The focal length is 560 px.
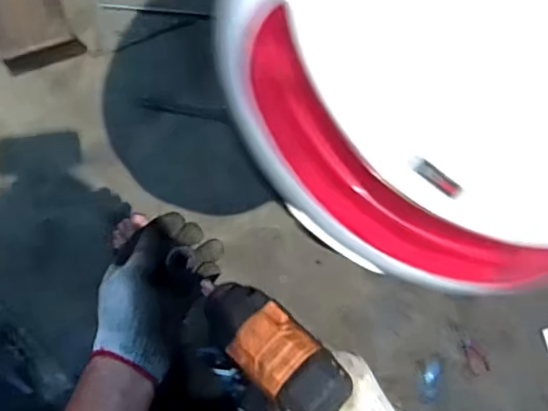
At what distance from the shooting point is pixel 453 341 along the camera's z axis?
4.806 ft

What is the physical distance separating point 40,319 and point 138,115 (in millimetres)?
540

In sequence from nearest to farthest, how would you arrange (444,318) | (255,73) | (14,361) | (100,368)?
(255,73) → (100,368) → (14,361) → (444,318)

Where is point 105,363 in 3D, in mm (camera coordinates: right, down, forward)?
(-130, 122, 421)

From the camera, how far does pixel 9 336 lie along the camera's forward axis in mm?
1265

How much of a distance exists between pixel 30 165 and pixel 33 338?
41.1cm

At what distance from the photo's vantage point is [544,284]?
153.8 cm

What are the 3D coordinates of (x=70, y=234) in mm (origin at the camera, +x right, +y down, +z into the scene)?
(-495, 70, 1332)

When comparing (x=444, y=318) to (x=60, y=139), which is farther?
(x=444, y=318)

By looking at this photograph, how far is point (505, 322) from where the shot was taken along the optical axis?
4.878ft

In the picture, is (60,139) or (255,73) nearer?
(255,73)

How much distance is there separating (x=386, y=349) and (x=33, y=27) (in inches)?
43.63

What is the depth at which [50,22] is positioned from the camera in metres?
1.191

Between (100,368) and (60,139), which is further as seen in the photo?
(60,139)

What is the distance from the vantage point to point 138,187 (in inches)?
53.31

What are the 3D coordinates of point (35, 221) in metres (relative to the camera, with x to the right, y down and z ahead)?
(-0.564, 0.038, 1.291)

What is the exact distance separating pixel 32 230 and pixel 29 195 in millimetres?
83

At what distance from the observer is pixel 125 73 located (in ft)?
4.286

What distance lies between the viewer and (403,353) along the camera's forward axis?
142.6cm

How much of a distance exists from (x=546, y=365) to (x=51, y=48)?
58.49 inches

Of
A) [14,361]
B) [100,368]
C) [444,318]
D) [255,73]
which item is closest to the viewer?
[255,73]

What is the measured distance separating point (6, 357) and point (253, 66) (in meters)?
1.183

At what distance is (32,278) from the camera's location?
129.9 cm
